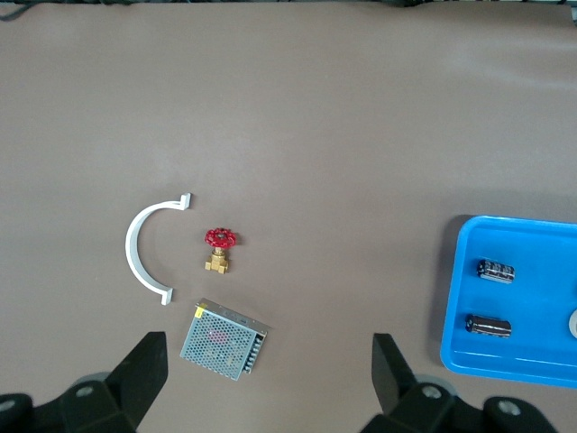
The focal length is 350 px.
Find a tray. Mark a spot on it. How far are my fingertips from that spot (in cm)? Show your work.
Where the fingertips would meet: at (269, 352), depth ≈ 16.4 cm
Tray: at (523, 299), depth ≈ 57.7 cm
Ahead = object depth - fingertip depth = 57.7 - 16.4 = 41.3 cm
Right of the fingertips ≈ 39.7 cm
Down from the fingertips ≈ 6.9 cm
Distance = √(ahead² + right² + down²) = √(41.3² + 39.7² + 6.9²) = 57.7 cm
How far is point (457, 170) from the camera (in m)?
0.56
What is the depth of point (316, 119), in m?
0.58
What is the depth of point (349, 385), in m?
0.62
